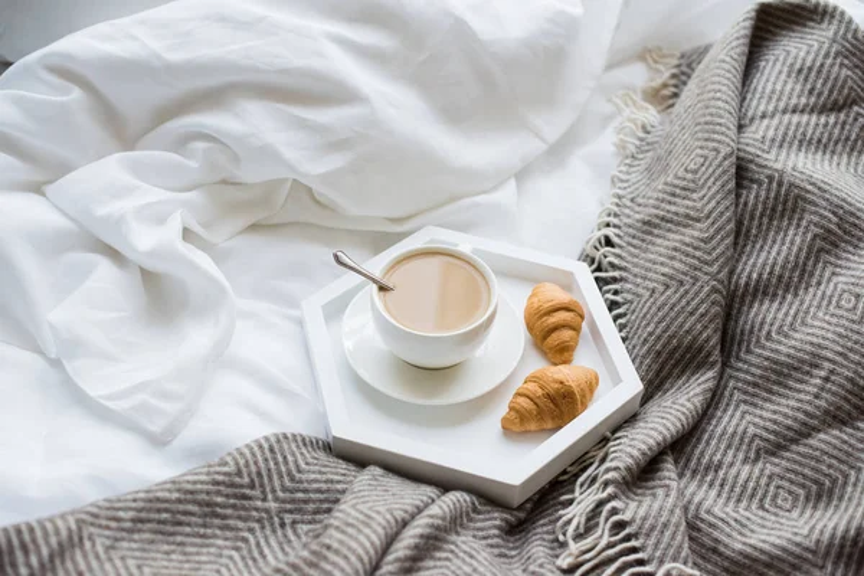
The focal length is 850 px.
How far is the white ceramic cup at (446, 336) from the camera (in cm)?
70.0
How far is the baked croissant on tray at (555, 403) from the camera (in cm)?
69.4
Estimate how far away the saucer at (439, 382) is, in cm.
74.2
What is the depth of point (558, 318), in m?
0.754
